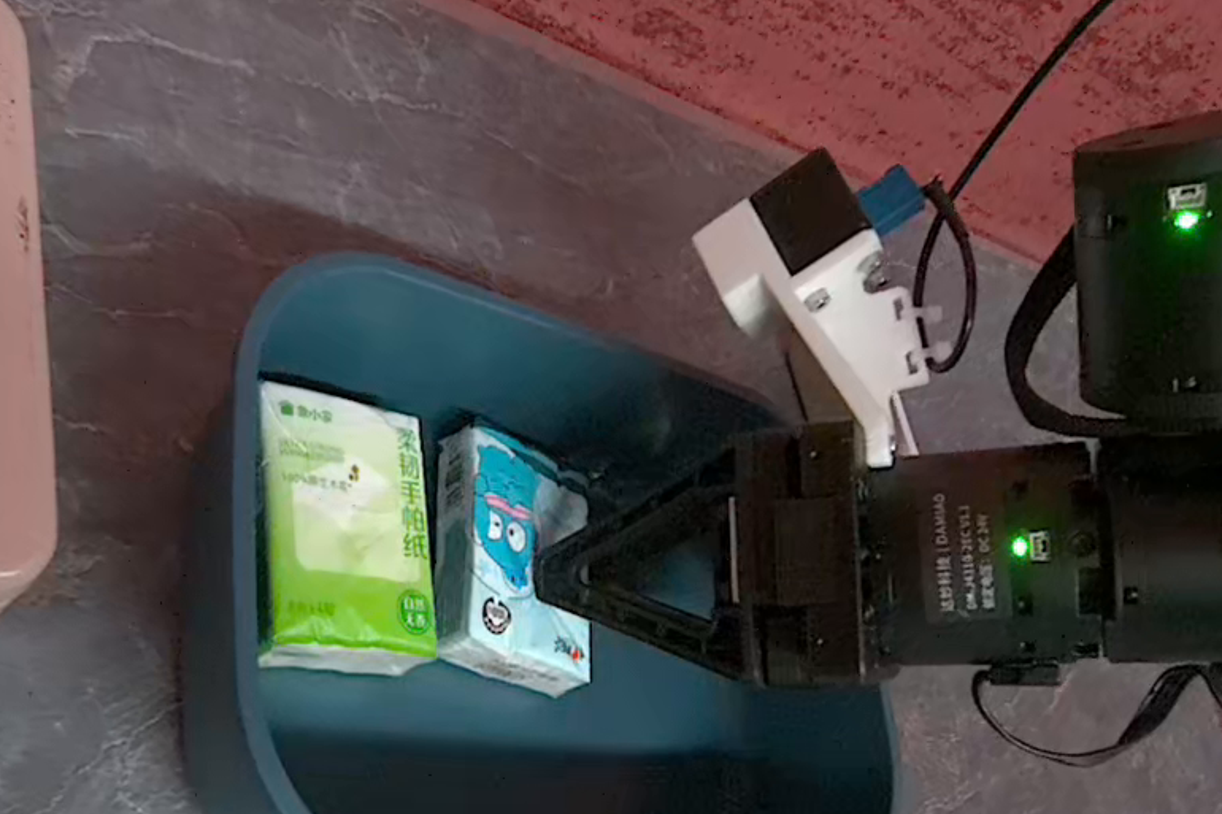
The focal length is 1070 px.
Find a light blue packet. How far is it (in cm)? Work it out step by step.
Pixel: (492, 511)
Edge pixels: (509, 437), (515, 686)
Size in pixels = sqrt((515 - 509)^2 + (686 - 437)^2) = 249 px
Actual size ≈ 7.5 cm
Distance = focal length * actual size / size in pixels = 1070 * 7.5 / 249 = 32.2 cm
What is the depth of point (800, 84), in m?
0.597
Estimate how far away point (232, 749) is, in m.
0.242
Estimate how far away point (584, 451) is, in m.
0.391
